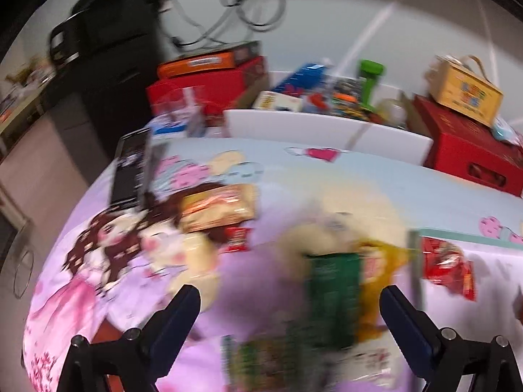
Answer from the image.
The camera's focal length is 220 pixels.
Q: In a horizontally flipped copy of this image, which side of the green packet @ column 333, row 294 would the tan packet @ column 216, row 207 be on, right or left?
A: Right.
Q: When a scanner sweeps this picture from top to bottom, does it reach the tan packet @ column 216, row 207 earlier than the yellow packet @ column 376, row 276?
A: Yes.
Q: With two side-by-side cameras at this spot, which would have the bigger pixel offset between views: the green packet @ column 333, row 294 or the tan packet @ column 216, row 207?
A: The green packet.
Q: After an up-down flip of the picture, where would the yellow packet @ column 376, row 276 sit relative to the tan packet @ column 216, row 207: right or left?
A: Right.
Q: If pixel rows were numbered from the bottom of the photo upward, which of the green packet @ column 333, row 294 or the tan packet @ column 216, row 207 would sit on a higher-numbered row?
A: The tan packet.
